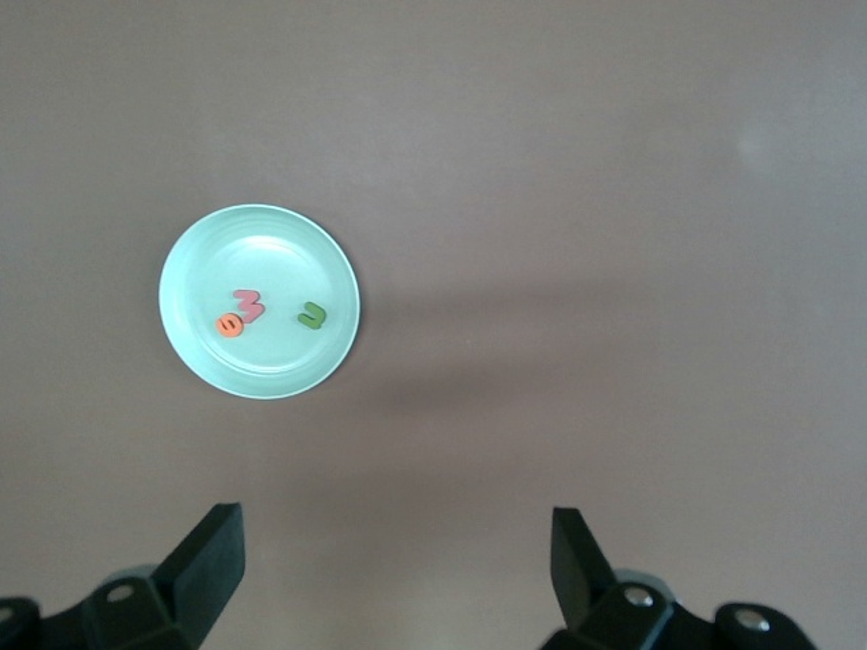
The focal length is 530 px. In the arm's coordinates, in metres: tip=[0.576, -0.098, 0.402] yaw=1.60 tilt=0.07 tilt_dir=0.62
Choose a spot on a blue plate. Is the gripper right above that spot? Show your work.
Blue plate: pixel (260, 304)
Where the gripper would land: (408, 318)
Offset right in the image: about -0.153 m
Offset up in the image: about 0.018 m
Image right, in the arm's axes = (cos(yaw), sin(yaw)) = (cos(1.60), sin(1.60)) = (-0.029, 1.000)
Image up, in the arm's axes = (-sin(yaw), cos(yaw)) = (-1.000, -0.029)
Move = offset right * image right + offset up * image up = -0.153 * (-0.029, 1.000) + 0.018 * (-1.000, -0.029) = (-0.014, -0.154) m
New position = tip + move = (0.576, -0.098) + (-0.014, -0.154) = (0.562, -0.252) m
Distance to move = sqrt((-0.014)^2 + (-0.154)^2) = 0.155 m
Lined up (within 0.02 m)? 0.155 >= 0.02, so no
